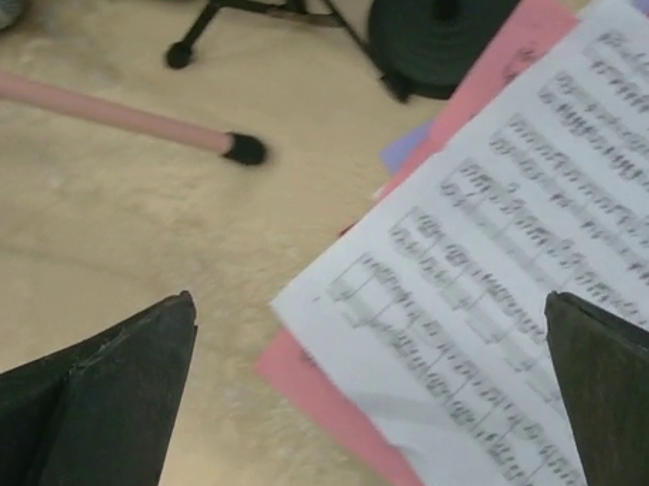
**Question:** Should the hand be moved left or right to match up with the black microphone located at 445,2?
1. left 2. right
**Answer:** 2

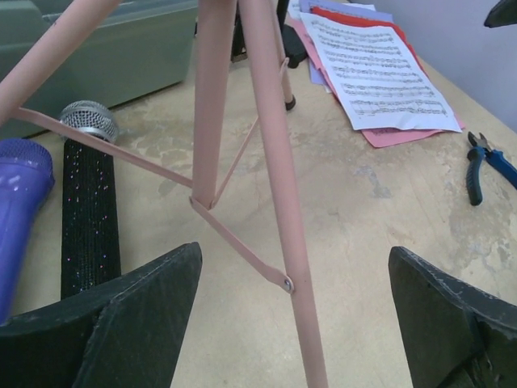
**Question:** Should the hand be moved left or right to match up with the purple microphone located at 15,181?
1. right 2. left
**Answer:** 2

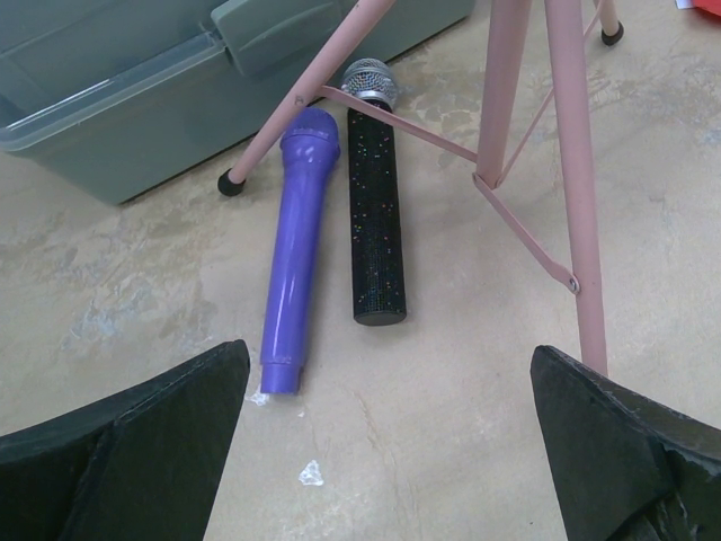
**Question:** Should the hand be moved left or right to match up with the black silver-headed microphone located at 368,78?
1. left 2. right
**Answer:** 1

